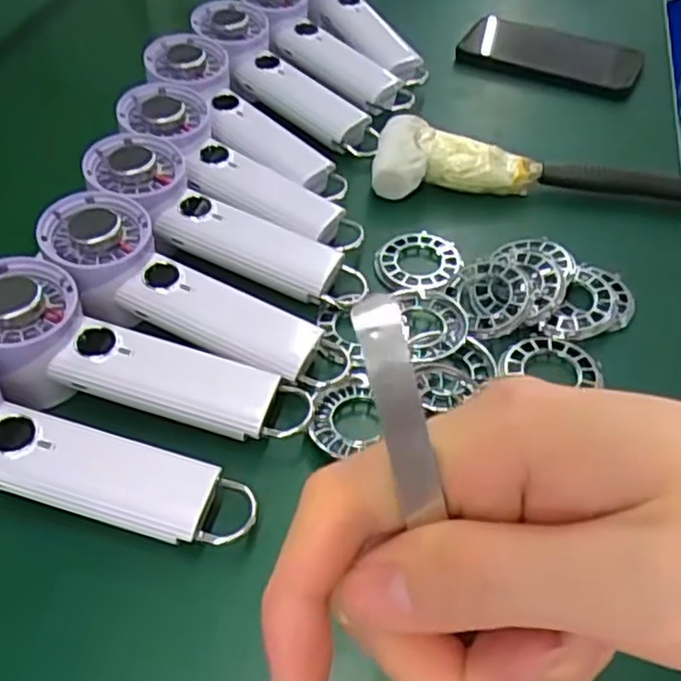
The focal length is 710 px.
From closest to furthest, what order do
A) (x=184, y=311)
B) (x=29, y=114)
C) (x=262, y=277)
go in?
(x=184, y=311) → (x=262, y=277) → (x=29, y=114)

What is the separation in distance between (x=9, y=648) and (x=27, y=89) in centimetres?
118.1

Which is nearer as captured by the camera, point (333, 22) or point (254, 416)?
point (254, 416)

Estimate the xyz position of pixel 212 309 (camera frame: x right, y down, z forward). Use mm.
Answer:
(-74, -18, 412)

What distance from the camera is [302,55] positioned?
2.067 feet

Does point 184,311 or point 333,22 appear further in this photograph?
point 333,22

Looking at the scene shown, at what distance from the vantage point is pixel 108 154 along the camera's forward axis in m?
0.459

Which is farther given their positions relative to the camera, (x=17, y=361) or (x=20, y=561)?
(x=17, y=361)

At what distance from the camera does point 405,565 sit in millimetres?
143

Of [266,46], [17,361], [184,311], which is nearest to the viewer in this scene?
[17,361]

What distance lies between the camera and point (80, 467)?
33.9cm

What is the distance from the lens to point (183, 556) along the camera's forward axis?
340 mm

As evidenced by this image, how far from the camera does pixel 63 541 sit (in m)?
0.336

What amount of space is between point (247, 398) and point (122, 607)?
0.384 ft

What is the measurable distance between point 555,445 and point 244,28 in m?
0.539

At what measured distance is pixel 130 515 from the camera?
331 millimetres

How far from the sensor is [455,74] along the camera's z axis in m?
0.669

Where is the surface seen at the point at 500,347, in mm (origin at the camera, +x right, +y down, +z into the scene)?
(100, 4, 443)

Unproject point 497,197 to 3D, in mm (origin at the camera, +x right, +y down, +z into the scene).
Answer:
(120, -109, 542)

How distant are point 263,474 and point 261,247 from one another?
0.497ft

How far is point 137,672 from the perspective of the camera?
311 mm

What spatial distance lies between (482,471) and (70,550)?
0.258 metres

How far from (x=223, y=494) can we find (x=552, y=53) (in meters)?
0.640
